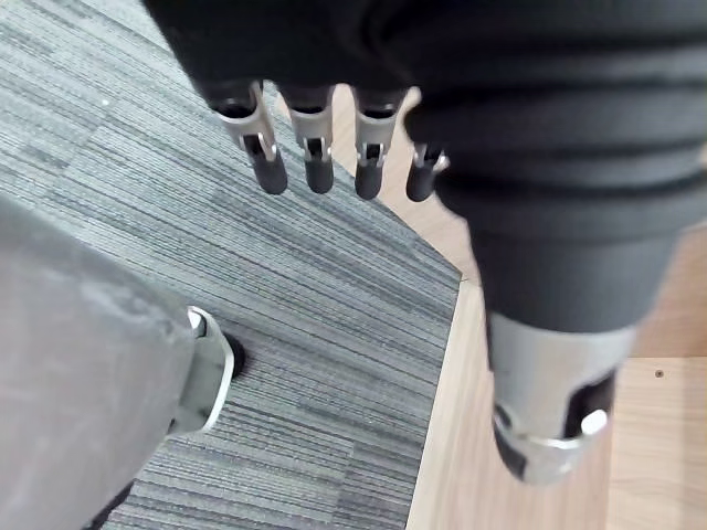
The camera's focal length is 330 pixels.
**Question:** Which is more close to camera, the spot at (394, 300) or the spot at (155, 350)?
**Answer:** spot at (155, 350)

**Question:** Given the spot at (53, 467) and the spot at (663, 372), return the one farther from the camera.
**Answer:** spot at (663, 372)

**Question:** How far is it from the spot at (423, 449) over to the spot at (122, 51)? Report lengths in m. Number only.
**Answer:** 0.717

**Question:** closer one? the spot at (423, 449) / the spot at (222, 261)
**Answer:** spot at (222, 261)

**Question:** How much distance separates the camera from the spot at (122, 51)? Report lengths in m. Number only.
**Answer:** 0.450

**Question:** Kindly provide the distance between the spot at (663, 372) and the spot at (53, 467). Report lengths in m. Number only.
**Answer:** 0.743

